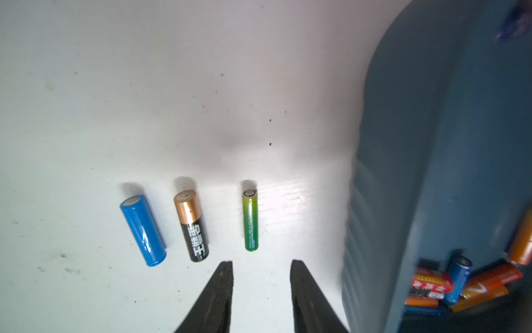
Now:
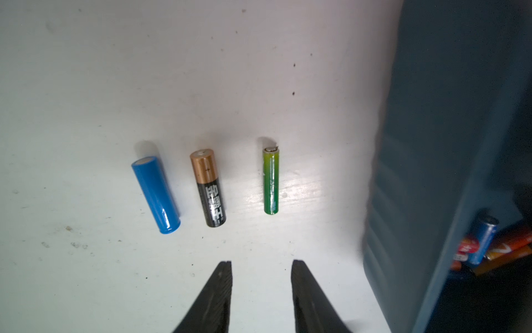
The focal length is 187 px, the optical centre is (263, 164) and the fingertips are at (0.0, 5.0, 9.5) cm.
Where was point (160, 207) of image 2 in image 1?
[147, 241]
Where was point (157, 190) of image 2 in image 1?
[143, 227]
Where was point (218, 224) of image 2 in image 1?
[201, 259]
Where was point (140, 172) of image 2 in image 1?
[128, 213]
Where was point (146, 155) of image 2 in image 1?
[134, 194]
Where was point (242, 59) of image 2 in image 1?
[221, 114]
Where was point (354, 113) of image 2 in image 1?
[328, 161]
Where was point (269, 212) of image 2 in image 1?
[249, 249]
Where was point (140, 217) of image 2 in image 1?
[129, 247]
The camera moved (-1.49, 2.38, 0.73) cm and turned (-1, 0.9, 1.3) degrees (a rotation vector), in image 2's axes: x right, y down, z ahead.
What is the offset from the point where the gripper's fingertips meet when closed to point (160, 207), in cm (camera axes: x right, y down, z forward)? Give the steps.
In image 1: (147, 241)
Lens distortion: small
With the camera's turn undone = (147, 241) rotated by (1, -0.9, -1.3) degrees = (145, 241)
Parallax in y = 241 - 207 = 34 px
Pixels from centre = 241 - 164 = 77 px
Depth = (focal length * move down - pixels from centre * move ahead) / parallax = (187 * 2.38 - 77 * 0.73) / 34 = (445.06 - 56.21) / 34 = 388.85 / 34 = 11.4 cm
Right of the camera = (x - centre x) * depth / focal length = (160 - 263) * 11.4 / 187 = -6.3 cm
Down from the camera = (y - centre y) * depth / focal length = (207 - 164) * 11.4 / 187 = 2.6 cm
From the fingertips = (right, down, depth) - fingertips = (-6.3, 2.6, 11.4) - (0.0, 5.0, 9.5) = (-6.3, -2.4, 1.9) cm
Between the fingers? no
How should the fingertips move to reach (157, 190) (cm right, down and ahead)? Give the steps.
In image 1: (143, 227)
Lens distortion: small
With the camera's turn undone = (143, 227) rotated by (1, -0.9, -1.3) degrees = (141, 227)
Parallax in y = 227 - 190 = 37 px
Pixels from centre = 227 - 164 = 63 px
Depth = (focal length * move down - pixels from centre * move ahead) / parallax = (187 * 2.38 - 63 * 0.73) / 37 = (445.06 - 45.99) / 37 = 399.07 / 37 = 10.8 cm
Right of the camera = (x - centre x) * depth / focal length = (157 - 263) * 10.8 / 187 = -6.1 cm
Down from the camera = (y - centre y) * depth / focal length = (190 - 164) * 10.8 / 187 = 1.5 cm
From the fingertips = (right, down, depth) - fingertips = (-6.1, 1.5, 10.8) - (0.0, 5.0, 9.5) = (-6.1, -3.5, 1.3) cm
Between the fingers? no
